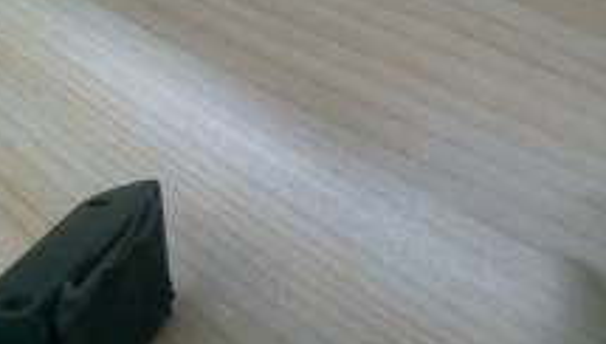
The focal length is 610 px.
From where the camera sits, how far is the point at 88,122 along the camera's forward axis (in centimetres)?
12.6

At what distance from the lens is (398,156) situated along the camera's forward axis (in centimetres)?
11.9

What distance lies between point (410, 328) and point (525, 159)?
0.134ft

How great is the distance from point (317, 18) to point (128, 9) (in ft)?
0.139

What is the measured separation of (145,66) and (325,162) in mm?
45

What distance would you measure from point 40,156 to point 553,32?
0.361ft

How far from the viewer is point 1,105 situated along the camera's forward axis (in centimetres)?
13.0

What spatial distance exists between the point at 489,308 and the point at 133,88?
83 mm

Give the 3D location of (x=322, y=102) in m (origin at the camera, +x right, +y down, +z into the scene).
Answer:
(0.004, -0.014, 0.125)

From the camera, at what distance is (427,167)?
0.384ft

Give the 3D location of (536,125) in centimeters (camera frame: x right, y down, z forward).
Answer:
(4.7, -0.9, 12.0)

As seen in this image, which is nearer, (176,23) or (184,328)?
(184,328)

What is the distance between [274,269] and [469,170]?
4.2 centimetres

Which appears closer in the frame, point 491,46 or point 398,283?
point 398,283

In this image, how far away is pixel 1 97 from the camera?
0.131 meters

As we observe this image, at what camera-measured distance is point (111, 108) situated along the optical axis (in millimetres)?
128

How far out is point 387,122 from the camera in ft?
0.402

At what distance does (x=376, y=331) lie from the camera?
0.339ft

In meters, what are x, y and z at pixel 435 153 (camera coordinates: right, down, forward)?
(0.026, -0.004, 0.118)

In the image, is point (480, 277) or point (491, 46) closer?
point (480, 277)

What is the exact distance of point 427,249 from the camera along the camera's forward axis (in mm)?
109
